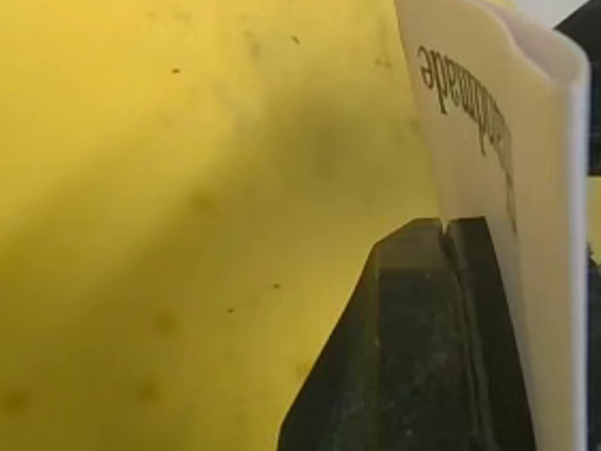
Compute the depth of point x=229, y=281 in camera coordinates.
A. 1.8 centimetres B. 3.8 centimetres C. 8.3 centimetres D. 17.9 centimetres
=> D
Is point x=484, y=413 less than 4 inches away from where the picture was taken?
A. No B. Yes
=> B
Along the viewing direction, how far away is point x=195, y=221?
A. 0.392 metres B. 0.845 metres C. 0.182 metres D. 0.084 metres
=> C
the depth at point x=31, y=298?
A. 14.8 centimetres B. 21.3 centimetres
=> A
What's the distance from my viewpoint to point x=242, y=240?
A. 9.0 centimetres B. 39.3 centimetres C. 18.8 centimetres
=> C
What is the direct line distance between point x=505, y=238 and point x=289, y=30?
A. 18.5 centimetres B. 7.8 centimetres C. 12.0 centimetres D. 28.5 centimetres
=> A
